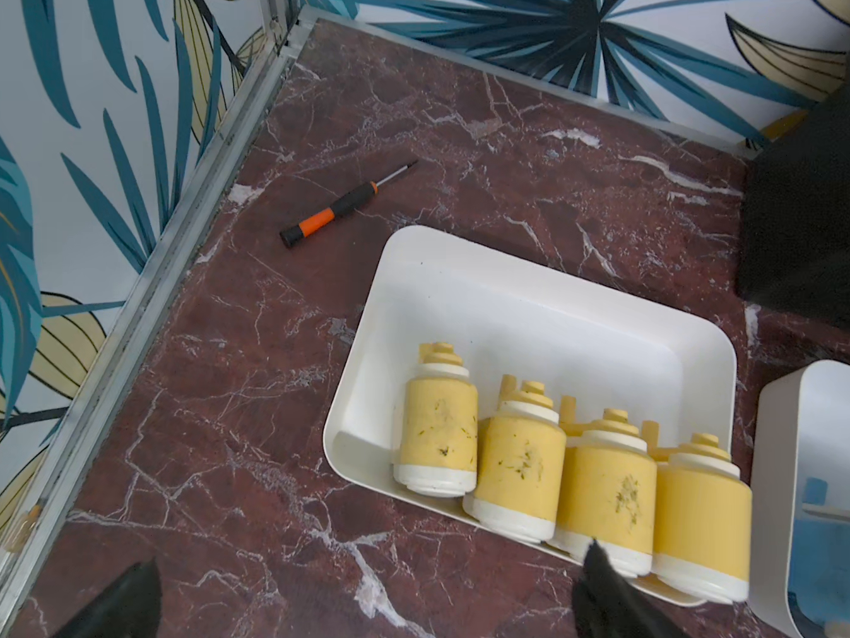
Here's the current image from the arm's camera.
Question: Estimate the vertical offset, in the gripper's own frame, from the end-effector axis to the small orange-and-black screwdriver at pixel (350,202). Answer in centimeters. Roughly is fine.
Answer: Up by 2 centimeters.

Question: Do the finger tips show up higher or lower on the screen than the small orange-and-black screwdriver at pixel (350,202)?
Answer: Lower.

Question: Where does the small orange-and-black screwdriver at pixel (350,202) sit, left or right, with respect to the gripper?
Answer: Left.

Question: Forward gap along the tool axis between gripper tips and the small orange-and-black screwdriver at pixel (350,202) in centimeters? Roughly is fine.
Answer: ~32 centimeters.

